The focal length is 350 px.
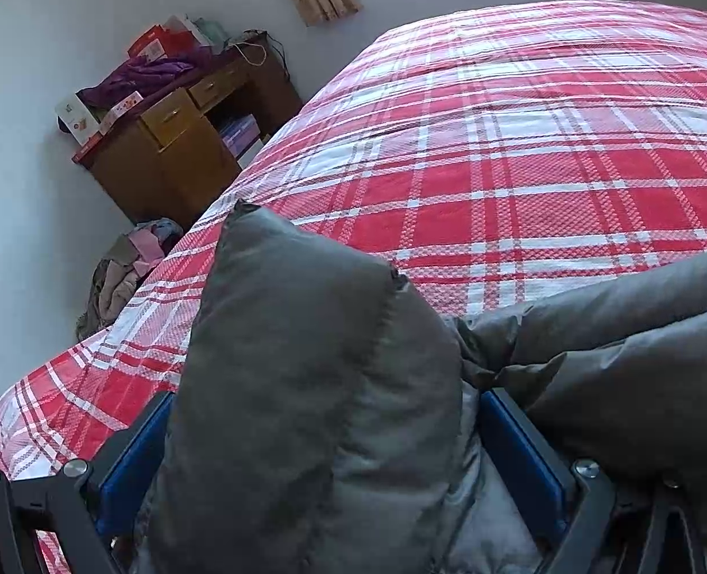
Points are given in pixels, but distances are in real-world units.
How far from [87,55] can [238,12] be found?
2.987 ft

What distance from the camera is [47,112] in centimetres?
104.3

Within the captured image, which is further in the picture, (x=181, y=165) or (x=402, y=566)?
(x=181, y=165)

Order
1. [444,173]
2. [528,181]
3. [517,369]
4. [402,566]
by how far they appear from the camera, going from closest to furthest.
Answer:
[402,566] → [517,369] → [528,181] → [444,173]

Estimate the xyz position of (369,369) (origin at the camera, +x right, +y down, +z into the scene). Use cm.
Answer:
(0.4, 2.0, 8.5)

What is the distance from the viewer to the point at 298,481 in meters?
0.070

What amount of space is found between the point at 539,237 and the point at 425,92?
258 millimetres

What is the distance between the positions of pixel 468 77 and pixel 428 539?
0.401 meters

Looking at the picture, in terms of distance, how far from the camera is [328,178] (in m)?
0.265

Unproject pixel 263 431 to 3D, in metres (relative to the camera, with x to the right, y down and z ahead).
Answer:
(-0.020, 0.032, 0.073)

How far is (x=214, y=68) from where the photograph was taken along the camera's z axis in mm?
1340

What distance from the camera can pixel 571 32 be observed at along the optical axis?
364 mm

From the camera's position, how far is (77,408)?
0.199 metres

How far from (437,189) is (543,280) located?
9.2 cm

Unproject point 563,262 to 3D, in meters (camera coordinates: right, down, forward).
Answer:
(0.091, -0.011, 0.133)

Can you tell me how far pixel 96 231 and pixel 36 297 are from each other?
1.461 feet

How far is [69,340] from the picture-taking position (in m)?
1.212

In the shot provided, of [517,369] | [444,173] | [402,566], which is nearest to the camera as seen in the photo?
[402,566]

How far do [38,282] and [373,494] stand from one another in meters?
1.697

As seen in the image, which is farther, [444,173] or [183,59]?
[183,59]

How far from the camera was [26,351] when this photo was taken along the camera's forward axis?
3.297 ft

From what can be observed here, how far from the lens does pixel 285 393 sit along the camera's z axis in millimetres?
77

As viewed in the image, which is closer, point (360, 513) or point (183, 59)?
point (360, 513)
